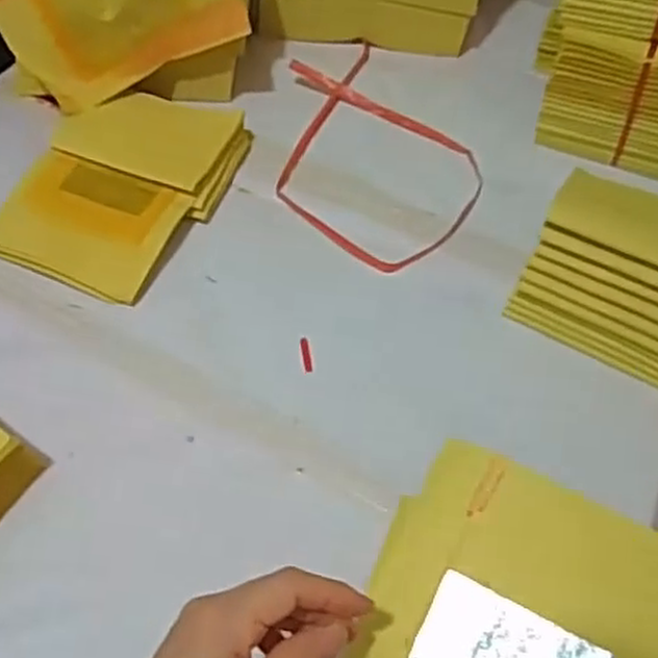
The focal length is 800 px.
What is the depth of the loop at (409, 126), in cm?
80.2
